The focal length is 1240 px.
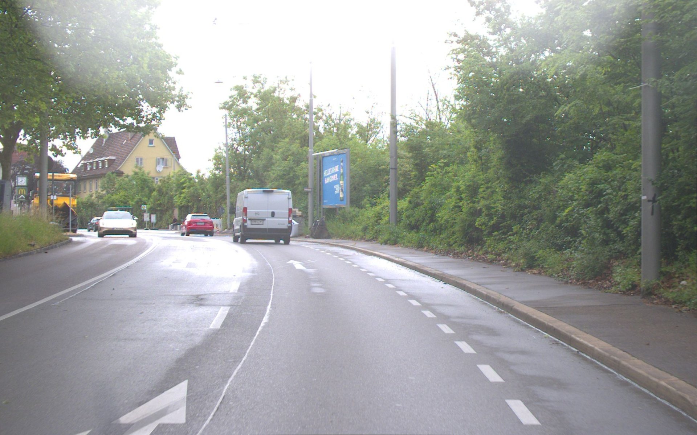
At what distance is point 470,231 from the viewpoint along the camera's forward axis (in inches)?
1347

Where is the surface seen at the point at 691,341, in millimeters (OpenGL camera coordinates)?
(3399, -1257, -12235)

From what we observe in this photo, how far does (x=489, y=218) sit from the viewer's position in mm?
31495

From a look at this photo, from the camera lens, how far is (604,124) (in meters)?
28.1

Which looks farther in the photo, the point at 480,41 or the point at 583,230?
the point at 480,41

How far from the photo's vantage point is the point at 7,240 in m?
30.1

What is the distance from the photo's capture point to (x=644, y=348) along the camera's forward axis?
11.9 meters

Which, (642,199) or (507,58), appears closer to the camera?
(642,199)

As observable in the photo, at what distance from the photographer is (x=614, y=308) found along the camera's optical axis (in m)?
16.2

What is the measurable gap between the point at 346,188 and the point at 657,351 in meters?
51.4

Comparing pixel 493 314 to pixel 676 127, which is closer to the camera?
pixel 493 314

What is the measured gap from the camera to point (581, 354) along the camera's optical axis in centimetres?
1254

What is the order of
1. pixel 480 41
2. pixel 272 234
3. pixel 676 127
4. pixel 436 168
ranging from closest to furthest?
pixel 676 127 → pixel 480 41 → pixel 436 168 → pixel 272 234

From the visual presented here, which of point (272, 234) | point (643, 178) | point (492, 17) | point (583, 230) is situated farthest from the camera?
point (272, 234)

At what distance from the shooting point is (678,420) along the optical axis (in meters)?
8.85

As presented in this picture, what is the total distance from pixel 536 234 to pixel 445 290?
6.90 metres

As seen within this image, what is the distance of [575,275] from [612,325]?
25.2ft

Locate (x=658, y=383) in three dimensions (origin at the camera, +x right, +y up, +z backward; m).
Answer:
(2.50, -1.36, -9.96)

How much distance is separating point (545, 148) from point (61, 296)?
520 inches

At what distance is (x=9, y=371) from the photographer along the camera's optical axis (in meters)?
10.8

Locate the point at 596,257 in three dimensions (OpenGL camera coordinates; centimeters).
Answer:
(413, -74, -2047)

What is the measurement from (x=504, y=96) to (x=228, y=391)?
69.0 feet

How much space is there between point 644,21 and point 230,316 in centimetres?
807
